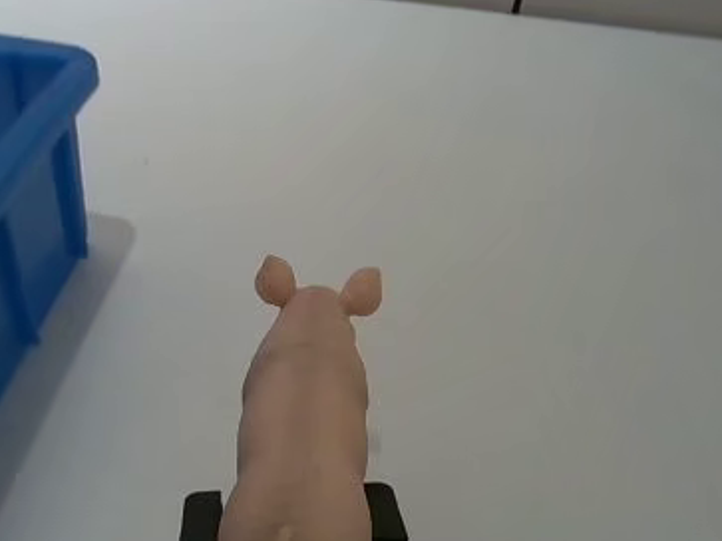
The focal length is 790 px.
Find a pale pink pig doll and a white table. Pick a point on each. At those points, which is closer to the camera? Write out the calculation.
Pale pink pig doll: pixel (301, 414), depth ≈ 16.4 cm
White table: pixel (669, 235), depth ≈ 32.2 cm
Comparison: 16.4 < 32.2
Closer to the camera: pale pink pig doll
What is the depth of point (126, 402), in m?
0.246
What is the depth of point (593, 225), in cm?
32.4
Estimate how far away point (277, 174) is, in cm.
34.1
